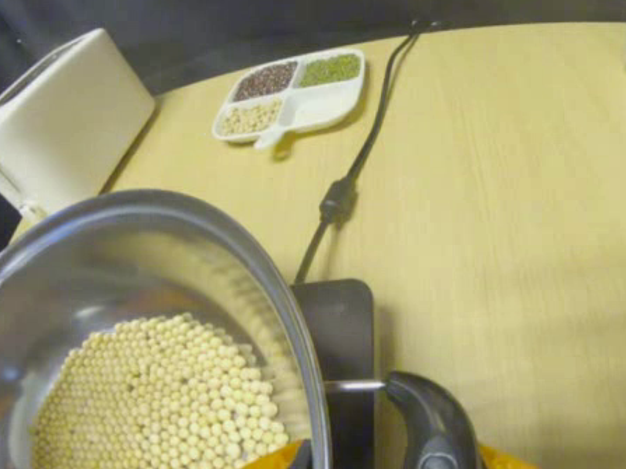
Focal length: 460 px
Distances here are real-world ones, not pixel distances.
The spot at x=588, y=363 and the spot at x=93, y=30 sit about 725 mm from each other.
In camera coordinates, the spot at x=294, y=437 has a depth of 169 mm.
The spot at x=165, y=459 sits 183 mm from the camera.
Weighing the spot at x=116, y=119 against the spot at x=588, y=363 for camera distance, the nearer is the spot at x=588, y=363.
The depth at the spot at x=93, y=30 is 545 mm.
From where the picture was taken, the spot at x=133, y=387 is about 217 mm away.
